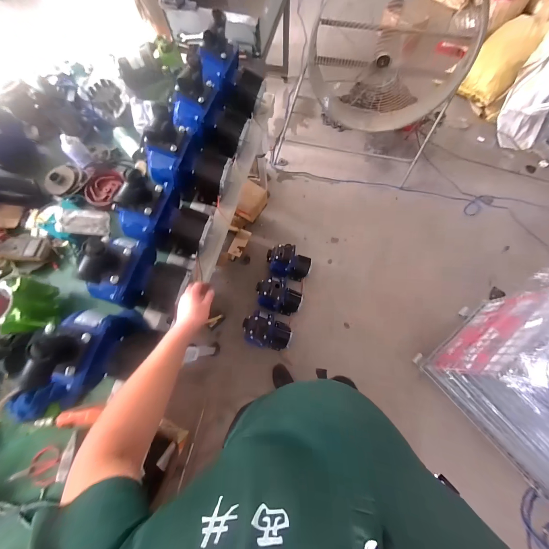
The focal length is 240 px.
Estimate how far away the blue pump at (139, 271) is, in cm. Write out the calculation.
Edges: (79, 258), (181, 292)
Real size ≈ 32.6 cm
Size in the image = √((181 − 79)² + (292 − 258)²) = 108 px
Depth = focal length × real size ÷ size in the image = 240 × 32.6 ÷ 108 = 72.4 cm
